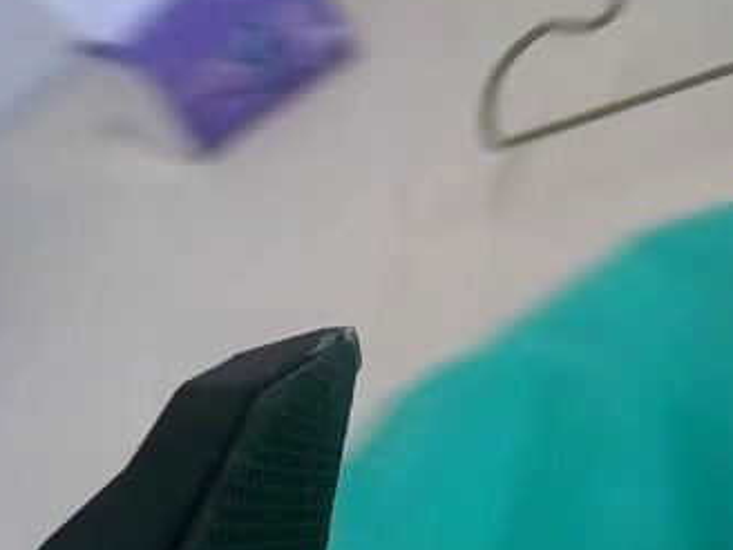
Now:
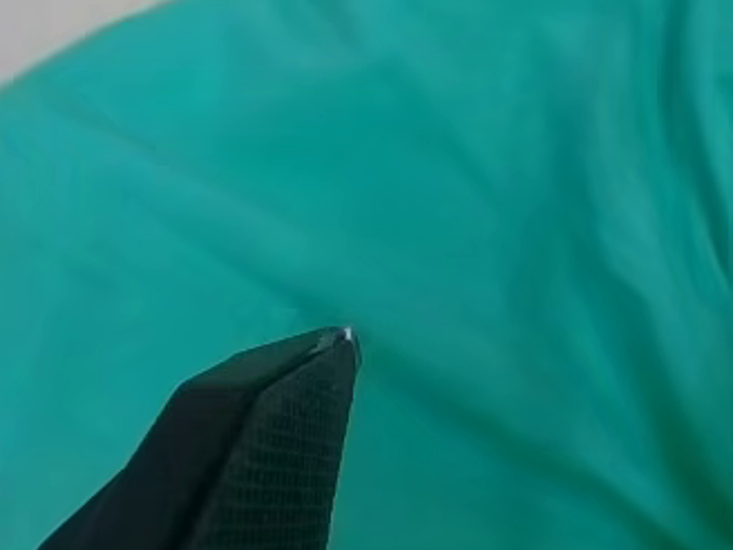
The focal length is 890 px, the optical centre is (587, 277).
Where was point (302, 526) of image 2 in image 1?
on the gripper
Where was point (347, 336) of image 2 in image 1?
on the gripper
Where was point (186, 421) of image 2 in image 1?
on the gripper
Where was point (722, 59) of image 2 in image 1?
out of view
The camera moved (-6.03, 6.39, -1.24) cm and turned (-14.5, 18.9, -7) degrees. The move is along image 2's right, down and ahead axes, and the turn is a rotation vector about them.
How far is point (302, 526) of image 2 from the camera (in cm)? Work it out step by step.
Same point in image 1: it moves with the camera, so can't triangulate
Depth by eye ≈ 8.6 cm
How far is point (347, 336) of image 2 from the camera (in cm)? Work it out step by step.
Same point in image 1: it moves with the camera, so can't triangulate
Depth by eye ≈ 10.4 cm
